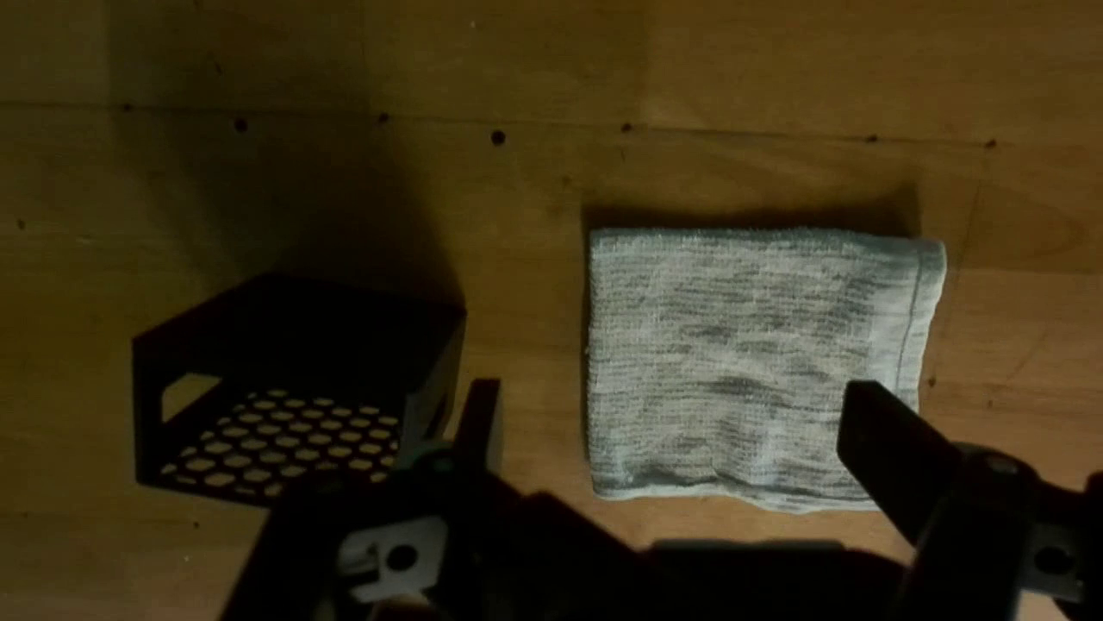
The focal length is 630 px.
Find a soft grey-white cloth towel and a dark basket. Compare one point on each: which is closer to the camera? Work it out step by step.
Soft grey-white cloth towel: pixel (744, 317), depth ≈ 40.2 cm
Dark basket: pixel (327, 359), depth ≈ 31.0 cm
Comparison: 31.0 < 40.2
Closer to the camera: dark basket
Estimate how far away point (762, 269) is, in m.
0.393
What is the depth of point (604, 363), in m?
0.413
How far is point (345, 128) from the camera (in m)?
0.386
